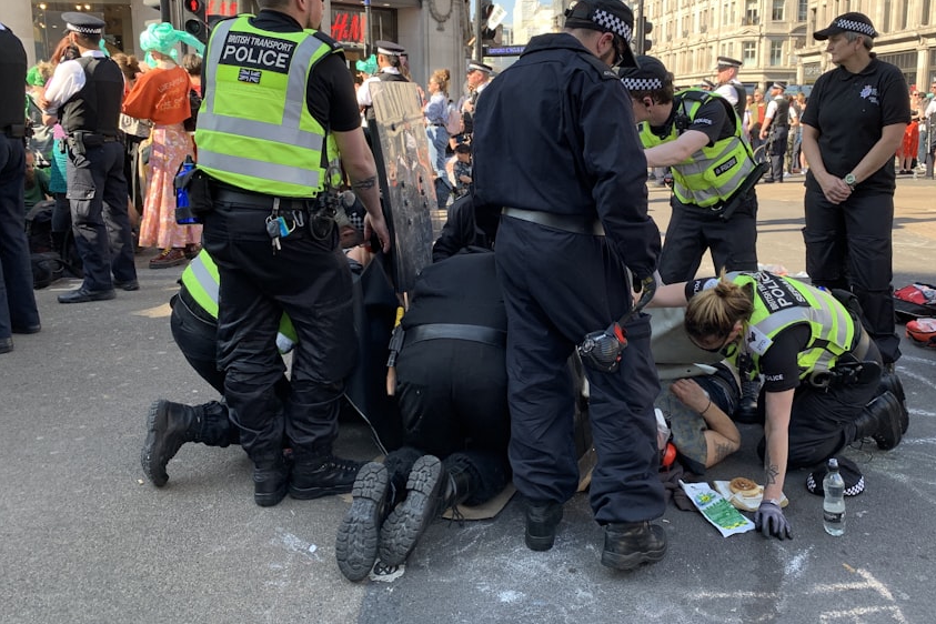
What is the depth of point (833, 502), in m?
3.11
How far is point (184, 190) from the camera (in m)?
3.44
